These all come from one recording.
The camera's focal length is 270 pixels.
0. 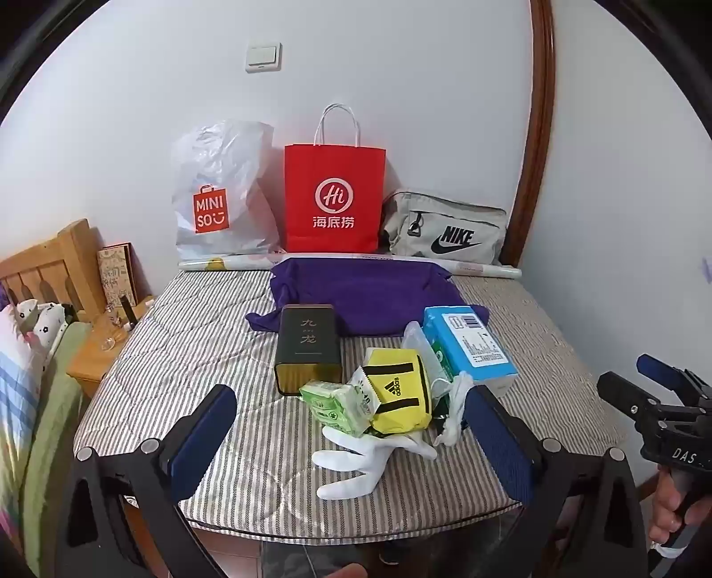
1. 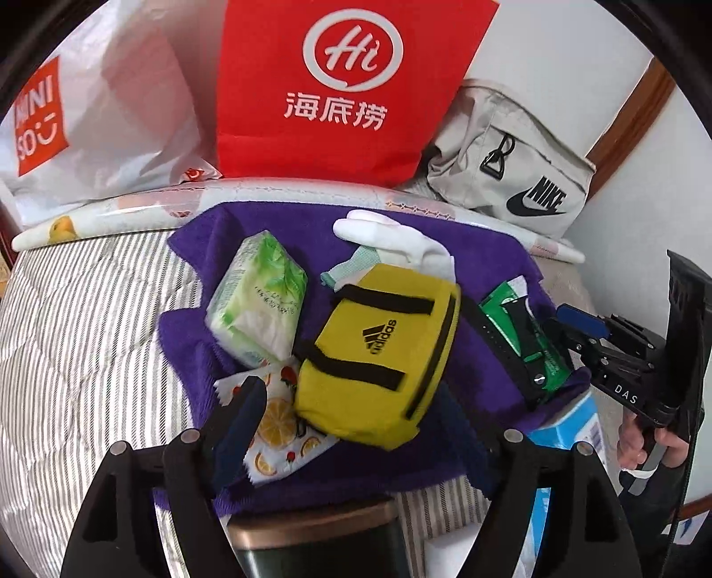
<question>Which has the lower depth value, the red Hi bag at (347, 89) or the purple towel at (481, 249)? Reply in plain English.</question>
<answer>I'd say the red Hi bag.</answer>
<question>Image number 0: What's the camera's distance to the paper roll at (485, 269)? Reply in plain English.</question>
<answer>25.6 in, roughly.</answer>
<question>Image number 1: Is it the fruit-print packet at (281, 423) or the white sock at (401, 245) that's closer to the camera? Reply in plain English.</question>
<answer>The fruit-print packet is nearer.</answer>
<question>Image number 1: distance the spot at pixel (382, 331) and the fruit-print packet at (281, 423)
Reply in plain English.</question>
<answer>The distance is about 2.9 in.</answer>
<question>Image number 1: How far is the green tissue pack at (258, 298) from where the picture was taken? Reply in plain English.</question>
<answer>The green tissue pack at (258, 298) sits about 5.7 in away.</answer>
